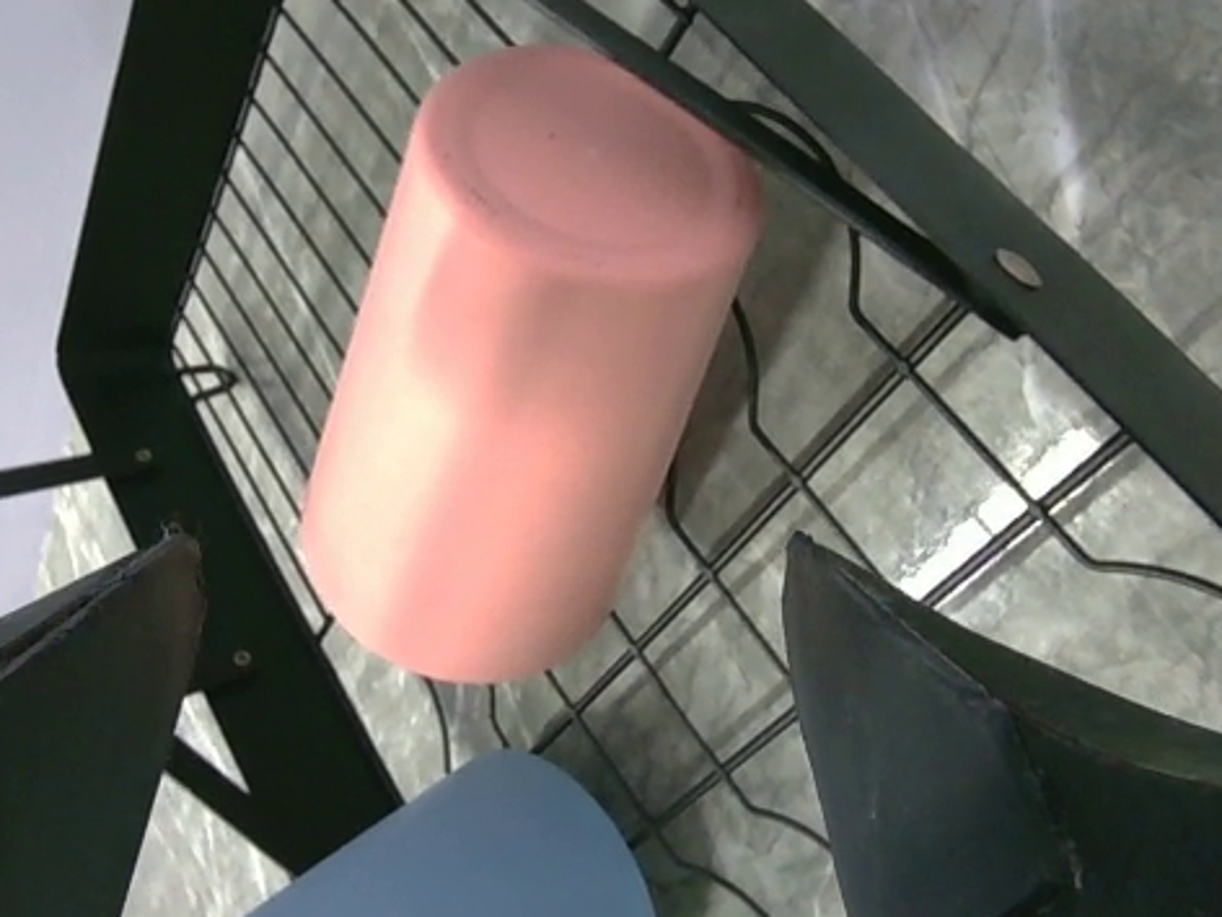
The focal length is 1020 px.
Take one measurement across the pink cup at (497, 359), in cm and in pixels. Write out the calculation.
Real size: about 6.6 cm
Opposite edges: (361, 307), (680, 429)
Apparent size = sqrt((680 - 361)^2 + (429 - 307)^2) = 342 px
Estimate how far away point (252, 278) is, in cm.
42.7
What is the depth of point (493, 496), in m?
0.20
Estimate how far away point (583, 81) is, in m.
0.18
